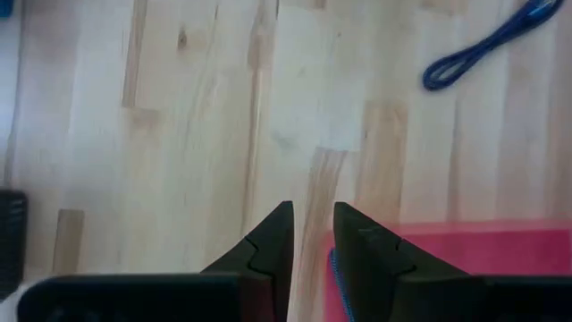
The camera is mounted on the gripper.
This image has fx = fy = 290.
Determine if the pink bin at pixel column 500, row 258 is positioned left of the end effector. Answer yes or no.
no
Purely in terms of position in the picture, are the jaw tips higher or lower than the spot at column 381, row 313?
higher
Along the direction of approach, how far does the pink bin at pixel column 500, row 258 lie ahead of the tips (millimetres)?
126 millimetres
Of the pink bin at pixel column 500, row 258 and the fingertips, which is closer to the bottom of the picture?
the pink bin at pixel column 500, row 258
